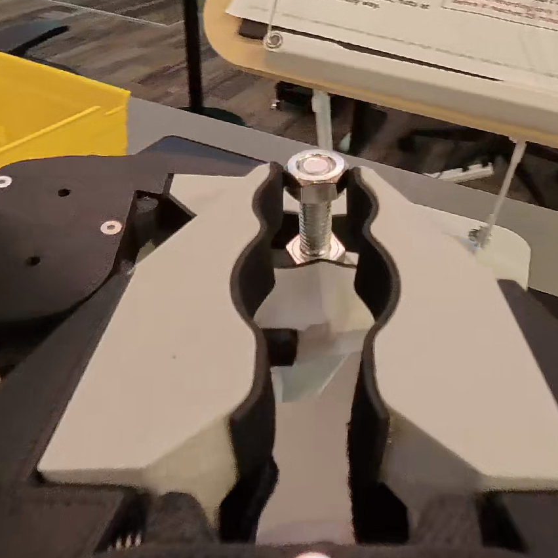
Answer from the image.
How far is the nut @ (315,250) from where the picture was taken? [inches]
6.4 inches
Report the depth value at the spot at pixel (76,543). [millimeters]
61 millimeters
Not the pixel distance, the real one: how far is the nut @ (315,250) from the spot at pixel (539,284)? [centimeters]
34.0 centimeters
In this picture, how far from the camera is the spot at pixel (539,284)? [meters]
0.431 meters
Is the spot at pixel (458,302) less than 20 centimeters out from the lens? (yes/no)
yes
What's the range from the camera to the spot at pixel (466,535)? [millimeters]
59 millimeters
